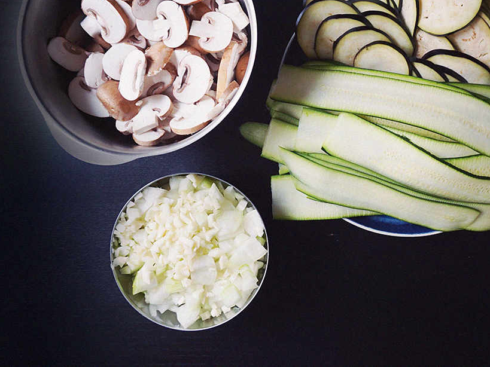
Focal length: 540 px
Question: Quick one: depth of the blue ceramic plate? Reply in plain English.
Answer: The blue ceramic plate lies at roughly 49.3 cm from the camera.

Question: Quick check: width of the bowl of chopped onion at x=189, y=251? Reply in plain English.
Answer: The bowl of chopped onion at x=189, y=251 is roughly 14.2 cm across.

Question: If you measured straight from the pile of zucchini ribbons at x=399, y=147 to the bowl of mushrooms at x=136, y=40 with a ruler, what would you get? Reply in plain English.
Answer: The pile of zucchini ribbons at x=399, y=147 and the bowl of mushrooms at x=136, y=40 are 23.7 cm apart.

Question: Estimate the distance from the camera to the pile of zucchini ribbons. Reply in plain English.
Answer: From the viewpoint of this photo, the pile of zucchini ribbons is 46.2 cm away.

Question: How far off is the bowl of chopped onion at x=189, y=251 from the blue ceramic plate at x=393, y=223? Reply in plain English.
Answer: The real-world distance between the blue ceramic plate at x=393, y=223 and the bowl of chopped onion at x=189, y=251 is approximately 18.6 cm.

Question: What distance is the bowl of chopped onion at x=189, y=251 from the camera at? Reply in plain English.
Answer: In camera coordinates, the bowl of chopped onion at x=189, y=251 has a depth of 47.3 cm.

